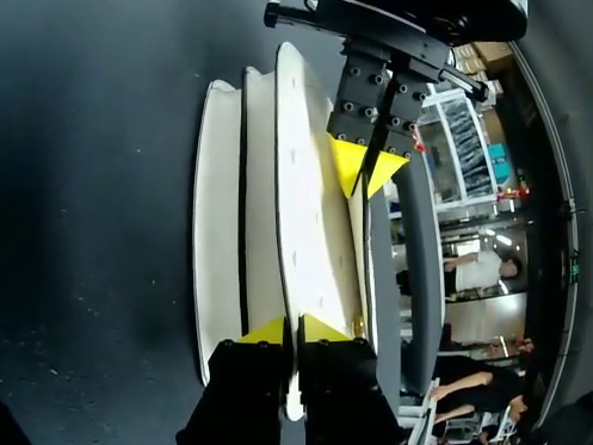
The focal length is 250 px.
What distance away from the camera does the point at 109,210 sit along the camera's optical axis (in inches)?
3.58

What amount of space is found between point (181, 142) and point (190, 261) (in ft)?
0.222

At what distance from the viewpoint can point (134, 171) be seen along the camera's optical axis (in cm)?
10.3

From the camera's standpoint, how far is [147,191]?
10.9cm

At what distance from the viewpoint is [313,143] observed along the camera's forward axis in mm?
142

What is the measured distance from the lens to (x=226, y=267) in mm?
125

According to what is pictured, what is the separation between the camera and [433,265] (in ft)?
3.624

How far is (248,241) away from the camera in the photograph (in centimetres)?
12.2

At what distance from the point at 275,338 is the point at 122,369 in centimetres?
7.5

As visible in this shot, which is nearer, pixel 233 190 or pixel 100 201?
pixel 100 201

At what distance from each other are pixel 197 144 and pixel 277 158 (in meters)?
0.062

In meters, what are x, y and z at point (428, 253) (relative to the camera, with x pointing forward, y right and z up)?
(0.994, 0.580, -0.136)

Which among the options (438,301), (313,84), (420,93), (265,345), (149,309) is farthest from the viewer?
(438,301)

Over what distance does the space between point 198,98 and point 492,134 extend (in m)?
3.136

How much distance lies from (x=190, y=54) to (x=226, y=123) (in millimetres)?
66

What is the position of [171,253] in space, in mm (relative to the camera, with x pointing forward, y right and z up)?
(115, -63, -16)

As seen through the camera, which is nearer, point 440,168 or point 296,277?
point 296,277

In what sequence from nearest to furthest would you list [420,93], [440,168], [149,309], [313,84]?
1. [149,309]
2. [420,93]
3. [313,84]
4. [440,168]

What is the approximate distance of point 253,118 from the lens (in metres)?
0.129

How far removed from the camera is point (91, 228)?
0.271 feet

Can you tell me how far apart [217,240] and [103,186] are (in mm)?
65

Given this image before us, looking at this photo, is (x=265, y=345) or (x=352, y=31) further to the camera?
(x=352, y=31)

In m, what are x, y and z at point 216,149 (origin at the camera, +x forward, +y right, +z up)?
(0.137, -0.046, 0.042)
